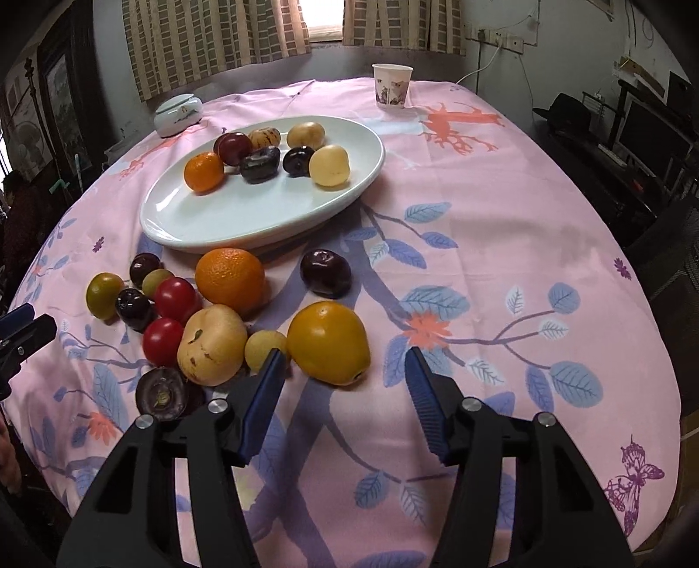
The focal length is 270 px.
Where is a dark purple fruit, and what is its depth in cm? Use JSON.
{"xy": [326, 275], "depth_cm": 15.8}
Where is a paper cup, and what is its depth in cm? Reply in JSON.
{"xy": [392, 79], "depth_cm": 35.5}
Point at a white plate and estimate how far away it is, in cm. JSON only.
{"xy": [243, 216], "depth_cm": 22.1}
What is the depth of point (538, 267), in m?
0.164
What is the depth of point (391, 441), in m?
0.113
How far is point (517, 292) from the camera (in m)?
0.154
